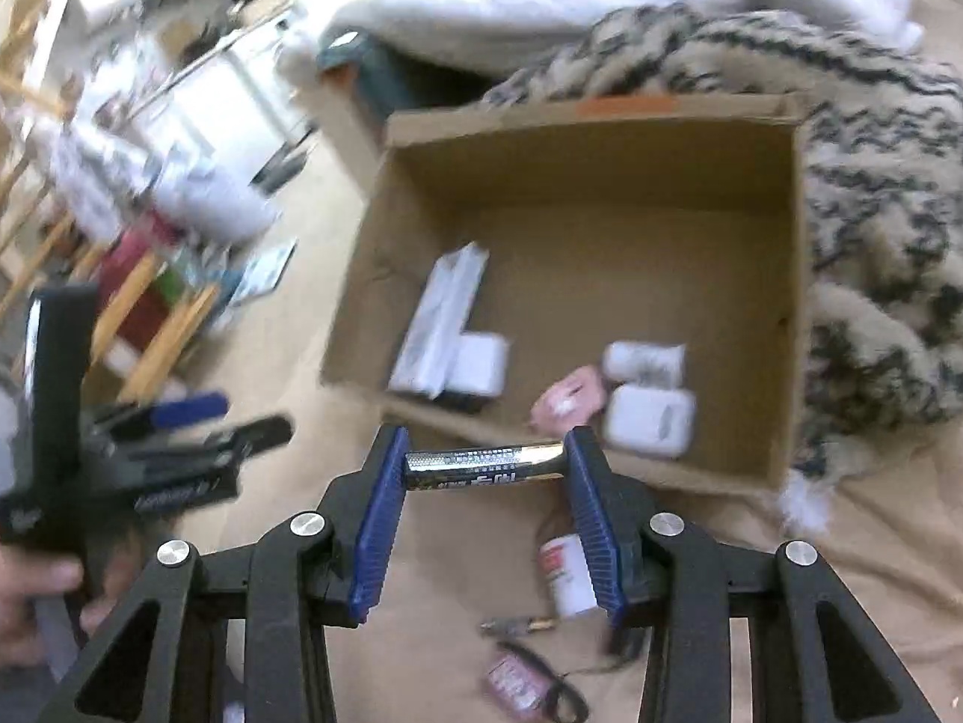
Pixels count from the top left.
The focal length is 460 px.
Question: With only the camera's flash lighting them and equally reflective surfaces, which should I tell someone will look brighter, the white cube at (x=481, y=365) or the pink key tag at (x=514, y=683)?
Answer: the pink key tag

Question: For an observer opposite the camera and looking at it, does the small white bottle at (x=644, y=365) appear to the left of the white remote?
Answer: yes

Question: To set a block down between the small white bottle at (x=644, y=365) and the white cube at (x=481, y=365) in the image, which side of the small white bottle at (x=644, y=365) should it go on, right or left?
Answer: left

Question: In a nearest-first ordering of the pink key tag at (x=514, y=683) and the white cube at (x=481, y=365) by distance from the camera, would placing the white cube at (x=481, y=365) first be wrong or correct?
Answer: wrong

Question: Turn the image a quarter turn counterclockwise. Which of the pink key tag at (x=514, y=683) or the white remote would then be further left?
Answer: the white remote

